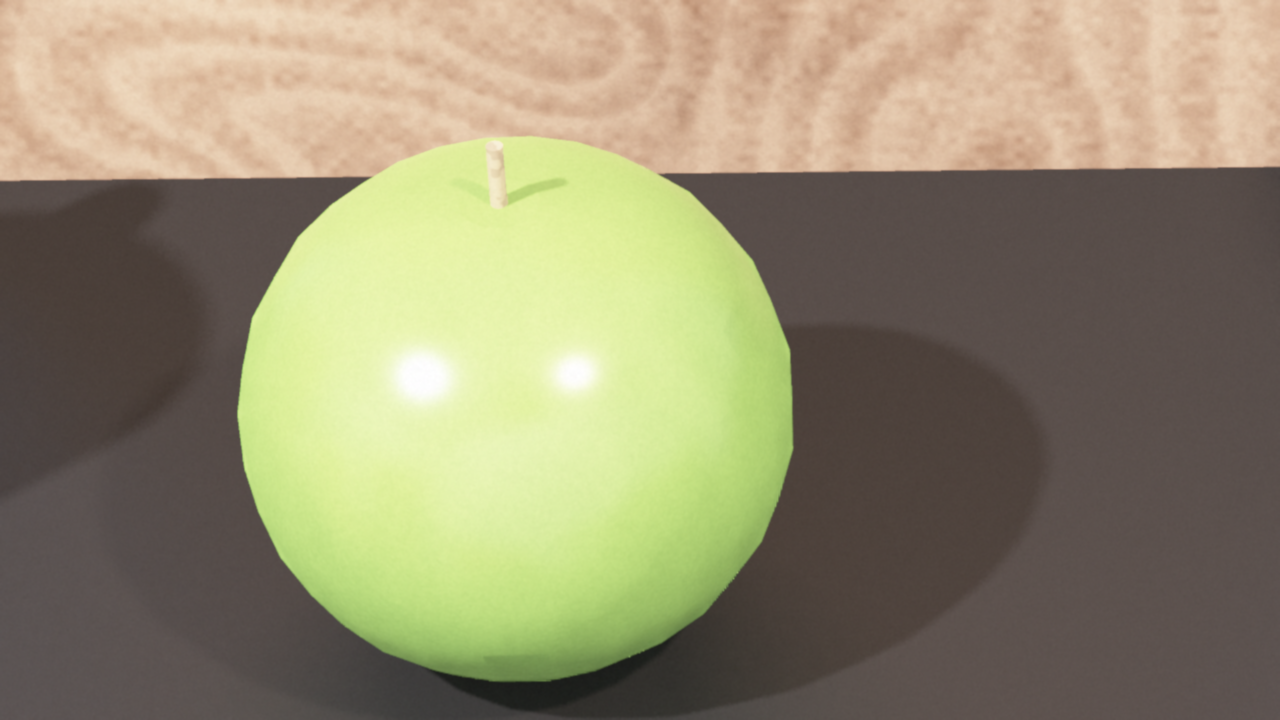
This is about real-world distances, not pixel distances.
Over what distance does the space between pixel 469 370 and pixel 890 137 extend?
0.523 feet

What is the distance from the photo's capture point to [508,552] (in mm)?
772

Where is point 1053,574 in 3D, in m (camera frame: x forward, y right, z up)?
(0.830, 0.063, -0.032)

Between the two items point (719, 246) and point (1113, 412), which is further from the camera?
point (1113, 412)

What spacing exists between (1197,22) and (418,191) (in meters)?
0.161

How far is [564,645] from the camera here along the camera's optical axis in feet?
2.579

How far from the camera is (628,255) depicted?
78.0 cm

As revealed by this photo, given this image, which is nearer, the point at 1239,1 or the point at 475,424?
the point at 475,424

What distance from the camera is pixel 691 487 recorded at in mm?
778

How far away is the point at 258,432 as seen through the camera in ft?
2.594

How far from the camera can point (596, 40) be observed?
0.900 m

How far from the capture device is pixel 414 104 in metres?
0.910

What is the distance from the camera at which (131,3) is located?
0.900m

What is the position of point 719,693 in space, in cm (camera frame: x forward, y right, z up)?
(81.2, 1.2, -4.9)

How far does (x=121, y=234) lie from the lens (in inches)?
35.84

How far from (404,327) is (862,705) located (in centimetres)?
9.3

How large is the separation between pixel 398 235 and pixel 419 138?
0.133m

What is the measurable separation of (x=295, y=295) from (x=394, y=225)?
0.018 m

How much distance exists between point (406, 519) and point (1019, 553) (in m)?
0.109

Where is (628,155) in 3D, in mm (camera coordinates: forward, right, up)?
(914, -2, 34)

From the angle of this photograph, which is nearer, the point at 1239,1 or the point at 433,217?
the point at 433,217
